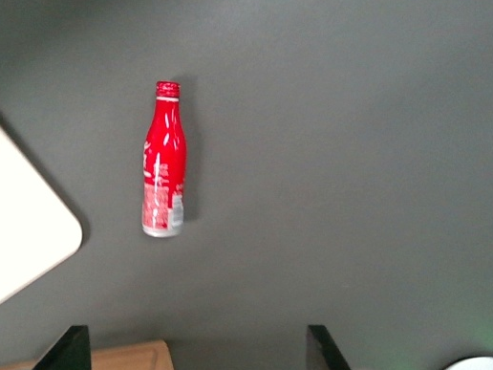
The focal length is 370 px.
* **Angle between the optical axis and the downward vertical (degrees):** 15°
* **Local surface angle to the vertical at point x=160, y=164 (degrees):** 87°
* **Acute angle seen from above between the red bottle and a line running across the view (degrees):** 86°
